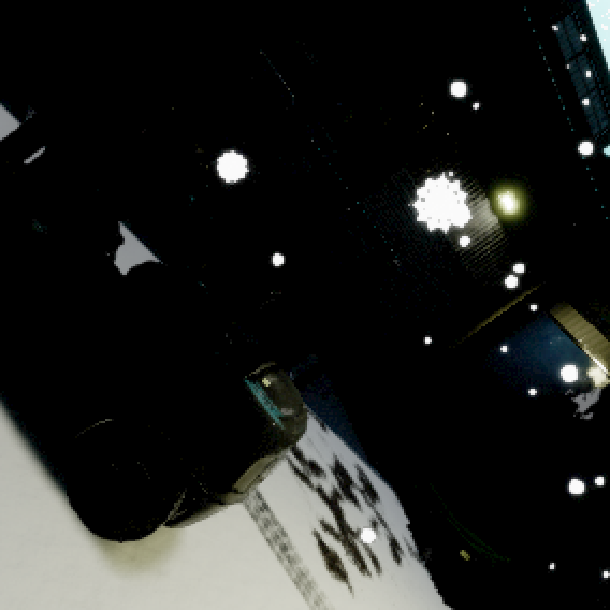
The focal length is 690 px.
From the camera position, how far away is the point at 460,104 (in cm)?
1519

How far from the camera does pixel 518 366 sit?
1826cm

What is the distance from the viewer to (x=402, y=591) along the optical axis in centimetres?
841

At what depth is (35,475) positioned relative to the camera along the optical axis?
3817 mm

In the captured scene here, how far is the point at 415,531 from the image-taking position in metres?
10.8

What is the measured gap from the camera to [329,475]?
29.4 ft

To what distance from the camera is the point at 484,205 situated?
660 inches

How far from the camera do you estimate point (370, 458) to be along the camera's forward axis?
11.8 m
